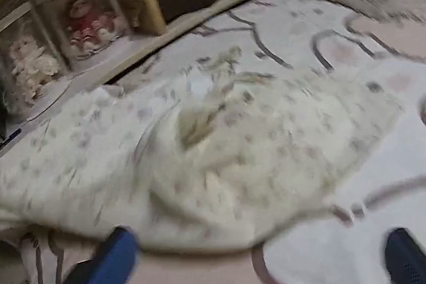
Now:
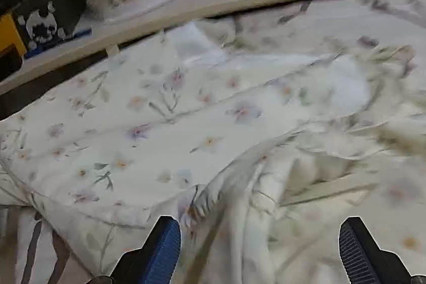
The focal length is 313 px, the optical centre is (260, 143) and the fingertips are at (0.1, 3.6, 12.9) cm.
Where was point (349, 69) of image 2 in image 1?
[197, 74]
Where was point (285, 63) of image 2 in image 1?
[157, 86]
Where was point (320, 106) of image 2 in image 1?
[186, 96]
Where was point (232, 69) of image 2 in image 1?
[128, 101]
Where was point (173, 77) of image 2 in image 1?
[94, 115]
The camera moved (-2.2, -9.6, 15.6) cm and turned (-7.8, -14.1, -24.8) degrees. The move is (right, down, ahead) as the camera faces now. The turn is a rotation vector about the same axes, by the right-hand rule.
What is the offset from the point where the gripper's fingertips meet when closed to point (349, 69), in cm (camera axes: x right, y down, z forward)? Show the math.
Match in image 1: (197, 74)
Lens distortion: too large to triangulate
Estimated depth ≈ 27.8 cm
Right of the camera ≈ 8.2 cm
Down from the camera ≈ -6.9 cm
From the fingertips = (right, down, depth) − fingertips = (8.2, -6.9, 27.8) − (0.1, 3.6, 12.9) = (8.1, -10.5, 14.9) cm
If I closed now, would that point be between the fingertips? no
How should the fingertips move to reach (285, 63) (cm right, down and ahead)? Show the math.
Match in image 1: (157, 86)
Lens distortion: too large to triangulate
Estimated depth ≈ 28.9 cm
Right of the camera ≈ 2.3 cm
Down from the camera ≈ -7.6 cm
From the fingertips = (right, down, depth) − fingertips = (2.3, -7.6, 28.9) − (0.1, 3.6, 12.9) = (2.2, -11.2, 16.0) cm
If I closed now, would that point be between the fingertips? no
